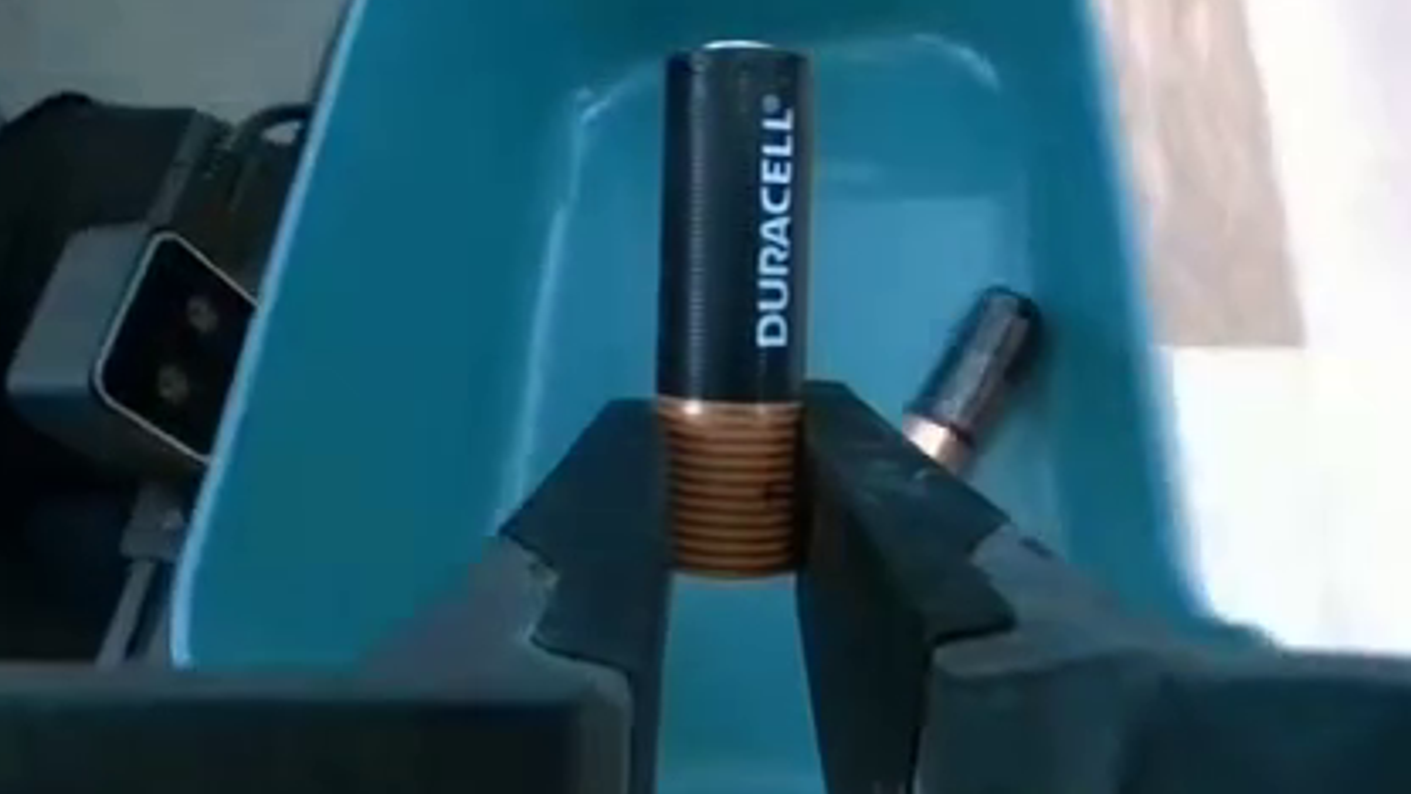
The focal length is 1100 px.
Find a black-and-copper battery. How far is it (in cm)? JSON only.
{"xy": [737, 83], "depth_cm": 9.9}
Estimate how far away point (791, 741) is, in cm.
19.7
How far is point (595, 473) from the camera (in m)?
0.08
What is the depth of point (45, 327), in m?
0.24
